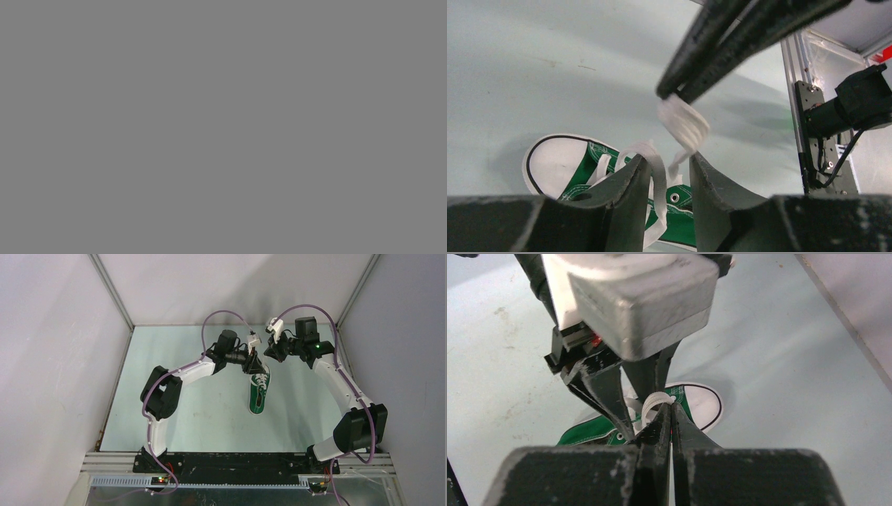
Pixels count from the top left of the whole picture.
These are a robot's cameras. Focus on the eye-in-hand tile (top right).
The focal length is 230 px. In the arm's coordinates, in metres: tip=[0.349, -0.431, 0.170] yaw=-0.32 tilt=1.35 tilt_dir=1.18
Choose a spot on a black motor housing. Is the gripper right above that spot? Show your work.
Black motor housing: pixel (862, 99)
Spot straight below the gripper: (629, 193)
Gap right in the image ≈ 0.321 m
Gap up in the image ≈ 0.135 m
Image right, in the arm's axes = (cos(yaw), sin(yaw)) = (cos(-0.32), sin(-0.32)) = (0.949, -0.315)
Image up, in the arm's axes = (-sin(yaw), cos(yaw)) = (0.315, 0.949)
Move = gap right · image right + gap up · image up = 0.321 · (0.949, -0.315) + 0.135 · (0.315, 0.949) = (0.347, 0.027) m
Goal = tip + move = (0.349, -0.431) + (0.347, 0.027) = (0.696, -0.404) m
Distance to move = √(0.347² + 0.027²) = 0.348 m
Lined up (within 0.02 m)? 0.348 ≥ 0.02, so no
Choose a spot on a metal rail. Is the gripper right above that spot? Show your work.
Metal rail: pixel (794, 106)
Spot straight below the gripper: (629, 193)
Gap right in the image ≈ 0.321 m
Gap up in the image ≈ 0.189 m
Image right, in the arm's axes = (cos(yaw), sin(yaw)) = (cos(-0.32), sin(-0.32)) = (0.949, -0.315)
Image up, in the arm's axes = (-sin(yaw), cos(yaw)) = (0.315, 0.949)
Move = gap right · image right + gap up · image up = 0.321 · (0.949, -0.315) + 0.189 · (0.315, 0.949) = (0.364, 0.078) m
Goal = tip + move = (0.349, -0.431) + (0.364, 0.078) = (0.713, -0.353) m
Distance to move = √(0.364² + 0.078²) = 0.372 m
Lined up (within 0.02 m)? 0.372 ≥ 0.02, so no
